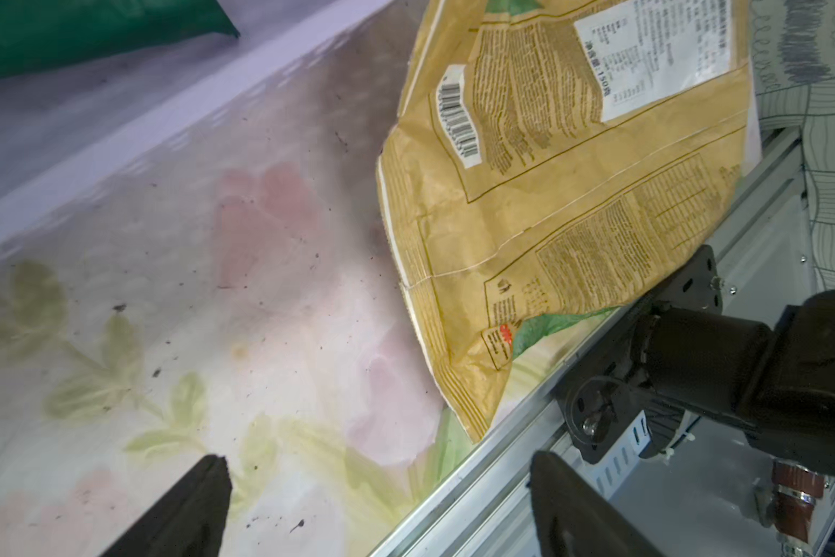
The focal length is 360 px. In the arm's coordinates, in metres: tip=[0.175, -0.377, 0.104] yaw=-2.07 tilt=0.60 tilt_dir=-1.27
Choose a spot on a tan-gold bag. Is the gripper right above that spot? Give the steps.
Tan-gold bag: at (560, 159)
Where the gripper would land: (300, 369)
Error right in the picture ≈ 0.137 m
Error up in the picture ≈ 0.100 m
Picture right, in the arm's axes = (cos(yaw), sin(yaw)) = (cos(-2.07), sin(-2.07)) = (-0.479, -0.878)
Picture up, in the arm's axes = (-sin(yaw), cos(yaw)) = (0.878, -0.479)
Move = error right × picture right + error up × picture up = 0.137 × (-0.479, -0.878) + 0.100 × (0.878, -0.479) = (0.022, -0.168) m
New position = tip + move = (0.175, -0.377) + (0.022, -0.168) = (0.197, -0.545) m
Distance to move = √(0.022² + (-0.168)²) = 0.169 m
Lined up (within 0.02 m)? 0.169 ≥ 0.02, so no
